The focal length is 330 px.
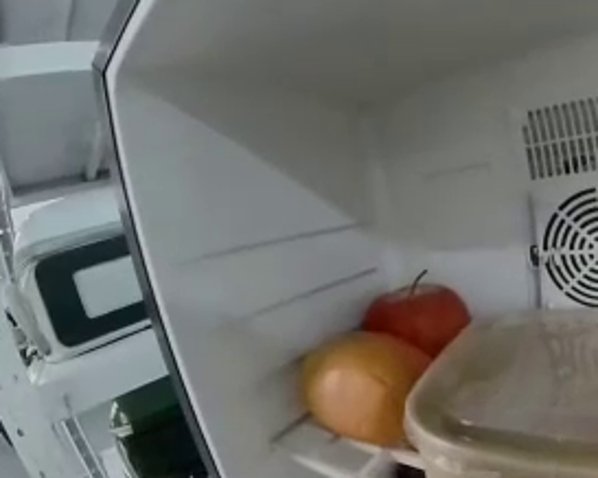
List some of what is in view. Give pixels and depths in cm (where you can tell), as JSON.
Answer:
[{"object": "wire shelf", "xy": [360, 468]}, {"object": "mini fridge", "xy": [274, 97], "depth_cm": 22.6}, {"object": "red fruit", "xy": [423, 314], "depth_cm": 20.6}, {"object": "container", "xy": [561, 395]}, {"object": "orange fruit", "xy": [360, 391], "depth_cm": 15.1}]

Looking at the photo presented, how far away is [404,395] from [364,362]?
0.026m

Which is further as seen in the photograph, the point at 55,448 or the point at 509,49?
the point at 55,448

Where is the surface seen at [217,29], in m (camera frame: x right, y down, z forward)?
(-0.038, -0.100, 0.151)

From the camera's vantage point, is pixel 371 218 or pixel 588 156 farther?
pixel 371 218

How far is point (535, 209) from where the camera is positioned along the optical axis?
206 mm

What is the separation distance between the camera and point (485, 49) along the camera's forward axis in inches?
7.76

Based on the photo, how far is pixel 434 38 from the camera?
0.186 metres

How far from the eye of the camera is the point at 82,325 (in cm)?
46.0

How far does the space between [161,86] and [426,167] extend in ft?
0.643

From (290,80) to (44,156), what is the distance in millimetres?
735

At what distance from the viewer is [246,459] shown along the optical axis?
17.3 centimetres

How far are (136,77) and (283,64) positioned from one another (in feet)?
0.269

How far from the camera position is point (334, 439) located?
175 mm

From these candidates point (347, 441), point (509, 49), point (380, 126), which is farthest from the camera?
point (380, 126)

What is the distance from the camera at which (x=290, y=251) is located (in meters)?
0.225

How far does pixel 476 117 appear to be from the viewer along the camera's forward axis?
0.229m

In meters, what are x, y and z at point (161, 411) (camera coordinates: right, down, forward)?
(-0.281, 0.328, 0.569)
